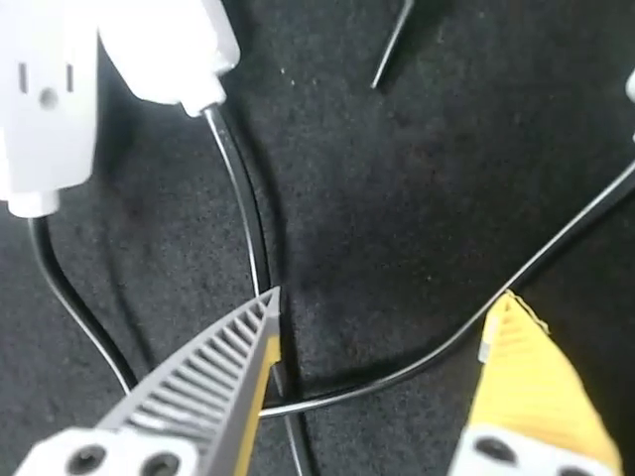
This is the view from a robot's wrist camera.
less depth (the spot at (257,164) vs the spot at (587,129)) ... spot at (587,129)
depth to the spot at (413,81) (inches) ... 4.7
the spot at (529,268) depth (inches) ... 4.7
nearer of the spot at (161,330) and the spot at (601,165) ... spot at (601,165)
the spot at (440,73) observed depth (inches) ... 4.6
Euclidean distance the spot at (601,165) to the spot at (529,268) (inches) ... 1.2
